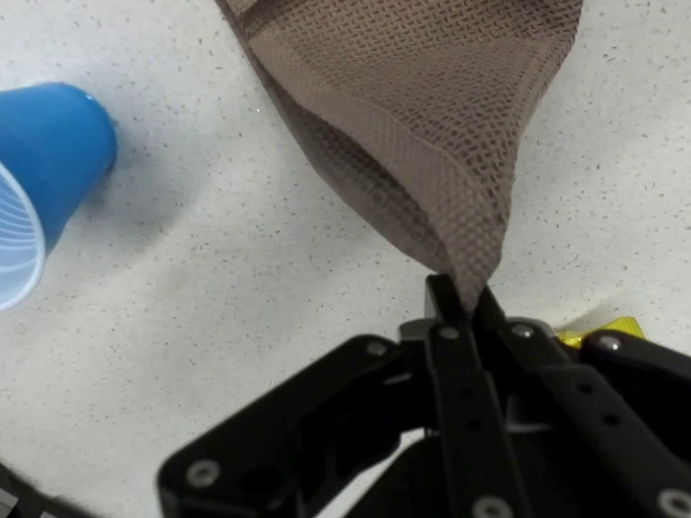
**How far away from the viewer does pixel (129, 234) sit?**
35.3 cm

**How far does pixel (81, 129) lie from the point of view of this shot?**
27.5 cm

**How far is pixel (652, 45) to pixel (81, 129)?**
30.5 cm

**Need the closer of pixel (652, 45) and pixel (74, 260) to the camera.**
pixel (652, 45)

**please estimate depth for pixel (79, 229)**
35.1 cm

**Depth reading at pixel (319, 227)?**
34.5 cm

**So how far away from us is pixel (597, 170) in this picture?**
31.8 cm

